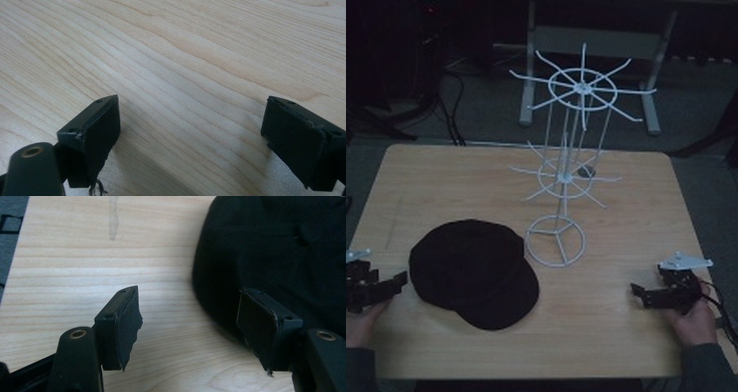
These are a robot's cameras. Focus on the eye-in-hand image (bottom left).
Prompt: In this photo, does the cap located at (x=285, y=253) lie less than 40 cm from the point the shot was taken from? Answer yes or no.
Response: yes

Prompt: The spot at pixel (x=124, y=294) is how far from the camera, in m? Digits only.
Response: 0.093

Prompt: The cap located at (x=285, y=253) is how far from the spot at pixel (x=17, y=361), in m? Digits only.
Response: 0.258

